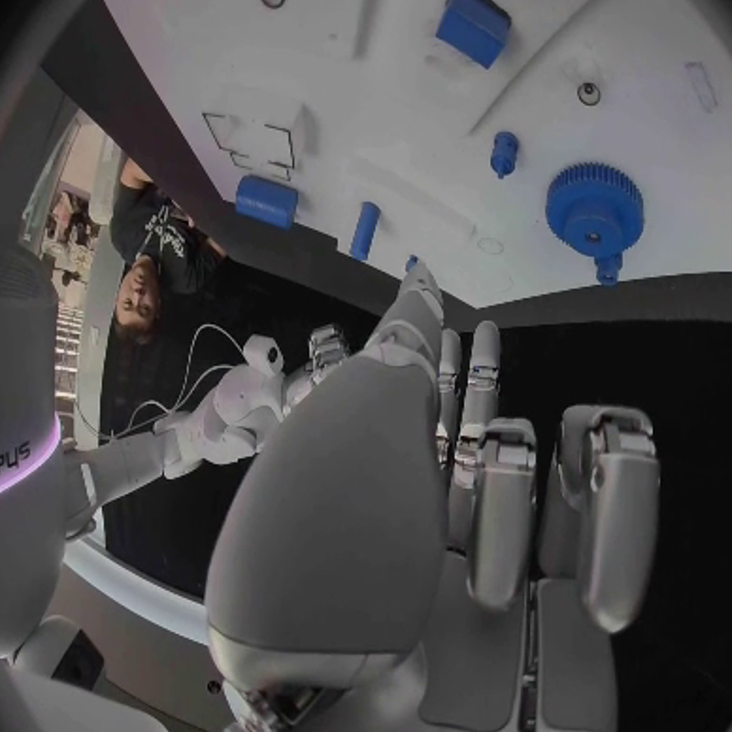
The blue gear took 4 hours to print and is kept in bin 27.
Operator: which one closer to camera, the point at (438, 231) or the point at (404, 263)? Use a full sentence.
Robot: Weighing the point at (438, 231) against the point at (404, 263) for camera distance, the nearer is the point at (438, 231).
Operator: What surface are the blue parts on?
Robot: A white tabletop
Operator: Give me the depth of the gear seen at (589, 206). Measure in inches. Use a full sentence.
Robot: Along the camera's viewing axis, the gear seen at (589, 206) is 3.9 inches out.
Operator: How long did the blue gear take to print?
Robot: The blue gear took 4 hours to print.
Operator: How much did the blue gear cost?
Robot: Can't tell from the photo
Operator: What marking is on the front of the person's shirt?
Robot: Light-coloured lettering
